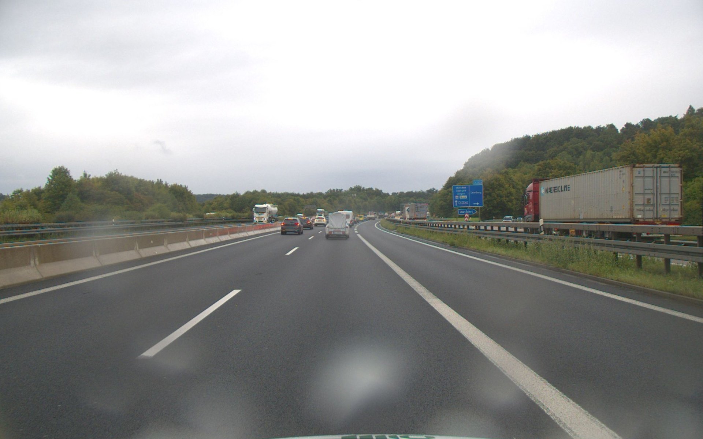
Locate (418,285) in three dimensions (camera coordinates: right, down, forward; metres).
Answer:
(1.41, 1.53, 13.62)

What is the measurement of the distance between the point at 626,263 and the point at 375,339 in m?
12.7

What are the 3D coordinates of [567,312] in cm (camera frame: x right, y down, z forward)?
(347, 153, 977)

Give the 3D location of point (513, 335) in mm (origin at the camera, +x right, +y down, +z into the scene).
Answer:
(2079, 1514, 7839)

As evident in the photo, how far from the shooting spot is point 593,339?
7667 mm

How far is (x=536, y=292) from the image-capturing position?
12.6 metres

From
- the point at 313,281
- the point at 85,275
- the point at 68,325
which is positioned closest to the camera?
the point at 68,325

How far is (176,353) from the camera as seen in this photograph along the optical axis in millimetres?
6724

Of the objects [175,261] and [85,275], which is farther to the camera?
[175,261]

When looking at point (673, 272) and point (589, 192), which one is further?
point (589, 192)

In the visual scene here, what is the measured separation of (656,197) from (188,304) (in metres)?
23.4

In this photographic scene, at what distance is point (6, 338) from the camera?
7.45m

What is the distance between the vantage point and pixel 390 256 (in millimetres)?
24173

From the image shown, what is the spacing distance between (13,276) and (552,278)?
12880mm

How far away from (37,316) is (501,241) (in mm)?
23150

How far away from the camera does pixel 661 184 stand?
88.0 feet

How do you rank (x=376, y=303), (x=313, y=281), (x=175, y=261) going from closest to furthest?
(x=376, y=303) → (x=313, y=281) → (x=175, y=261)

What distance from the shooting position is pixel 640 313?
32.2 ft

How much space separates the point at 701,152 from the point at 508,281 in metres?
36.8

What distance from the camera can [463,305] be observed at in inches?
415

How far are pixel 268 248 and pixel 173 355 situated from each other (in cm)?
2226

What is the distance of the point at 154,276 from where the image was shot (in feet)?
49.7
